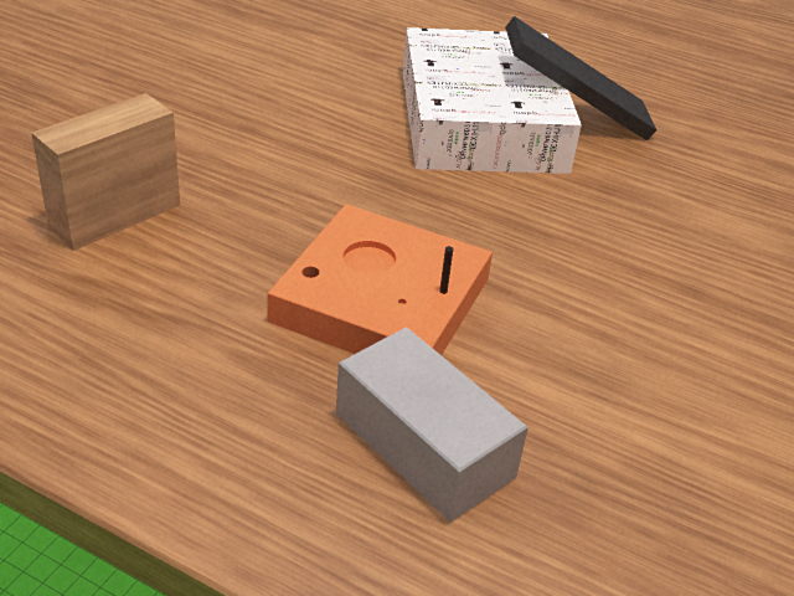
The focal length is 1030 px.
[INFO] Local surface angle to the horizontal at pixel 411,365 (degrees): 0°
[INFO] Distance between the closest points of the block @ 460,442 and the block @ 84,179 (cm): 19.2 centimeters
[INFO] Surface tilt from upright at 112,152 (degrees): 0°
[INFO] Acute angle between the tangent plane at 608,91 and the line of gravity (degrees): 60°
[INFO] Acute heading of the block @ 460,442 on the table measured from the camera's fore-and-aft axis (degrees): 44°
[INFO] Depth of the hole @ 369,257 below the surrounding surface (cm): 0.4 centimeters
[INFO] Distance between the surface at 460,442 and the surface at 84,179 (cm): 26.5 centimeters
